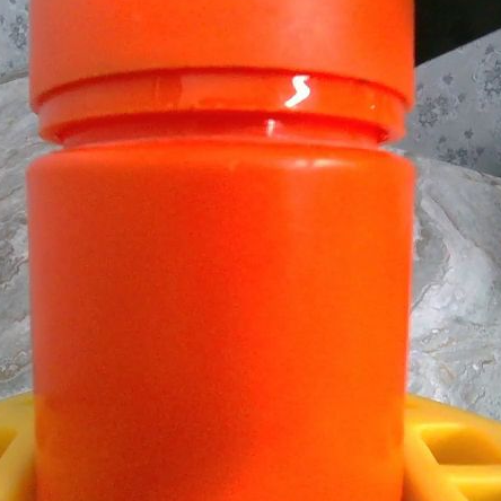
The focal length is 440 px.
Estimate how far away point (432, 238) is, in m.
0.479
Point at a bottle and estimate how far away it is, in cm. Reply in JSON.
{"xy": [222, 308], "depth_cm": 4.9}
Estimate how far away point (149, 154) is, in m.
0.049
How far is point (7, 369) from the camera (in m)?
0.332
